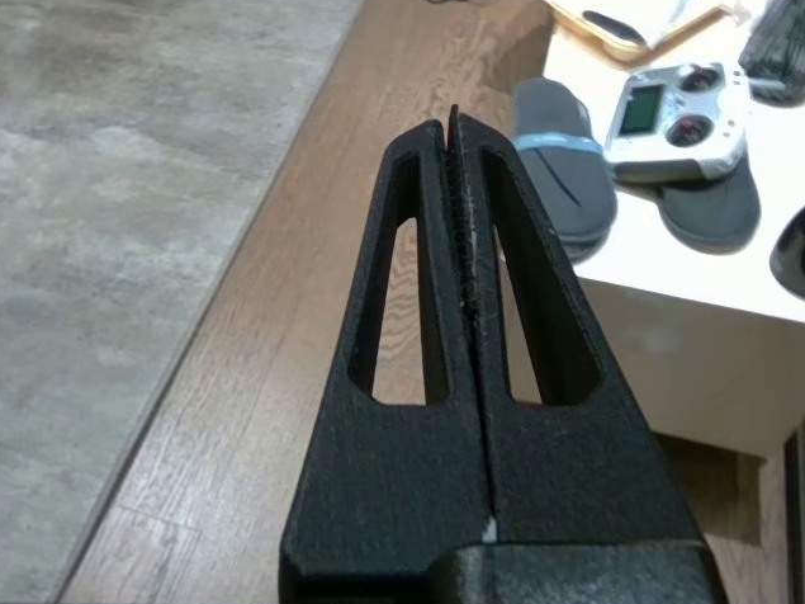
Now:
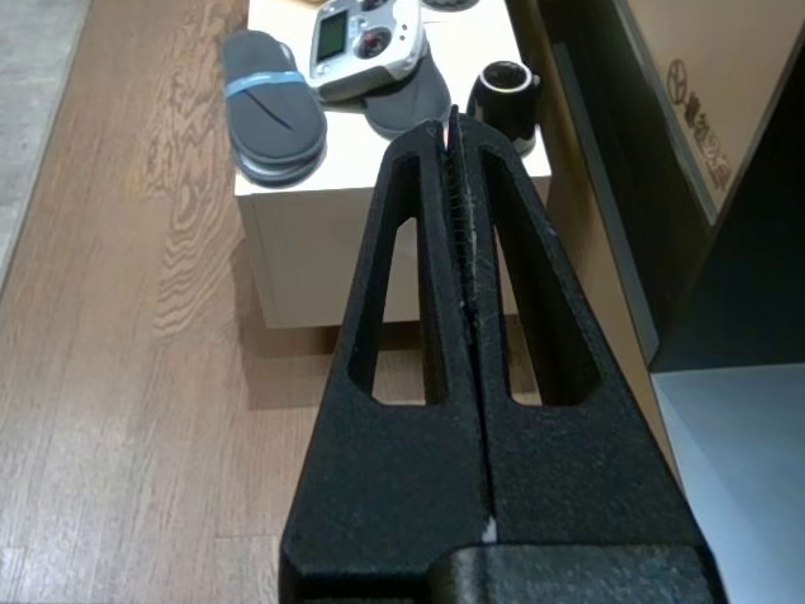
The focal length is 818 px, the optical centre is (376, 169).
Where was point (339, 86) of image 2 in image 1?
[638, 169]
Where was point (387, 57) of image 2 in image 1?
[702, 152]
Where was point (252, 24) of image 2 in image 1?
[549, 72]
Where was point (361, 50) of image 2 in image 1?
[673, 135]
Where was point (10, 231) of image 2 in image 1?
[250, 208]
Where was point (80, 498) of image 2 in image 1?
[260, 500]
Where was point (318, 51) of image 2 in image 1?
[622, 122]
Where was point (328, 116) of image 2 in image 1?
[620, 198]
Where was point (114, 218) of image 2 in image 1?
[349, 222]
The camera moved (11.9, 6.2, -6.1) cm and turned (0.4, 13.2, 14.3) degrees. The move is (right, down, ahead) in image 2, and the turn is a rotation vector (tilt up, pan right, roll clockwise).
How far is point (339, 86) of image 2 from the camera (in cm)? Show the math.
Same point in image 1: (638, 169)
Lens distortion: small
Corrected for the turn = (638, 169) rotated by (-0.4, -13.2, -14.3) degrees = (436, 136)
Parallax in x = 436 - 339 = 97 px
Pixels from centre = 436 - 376 = 60 px
Depth = (focal length · move right - pixels from centre · move ahead) / parallax = (818 · 11.9 - 60 · (-6.1)) / 97 = (9734.2 - (-366)) / 97 = 10100.2 / 97 = 104.1 cm
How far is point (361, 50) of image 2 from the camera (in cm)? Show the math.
Same point in image 1: (673, 135)
Lens distortion: small
Corrected for the turn = (673, 135) rotated by (-0.4, -13.2, -14.3) degrees = (459, 96)
Parallax in x = 459 - 361 = 98 px
Pixels from centre = 459 - 376 = 83 px
Depth = (focal length · move right - pixels from centre · move ahead) / parallax = (818 · 11.9 - 83 · (-6.1)) / 98 = (9734.2 - (-506.3)) / 98 = 10240.5 / 98 = 104.5 cm
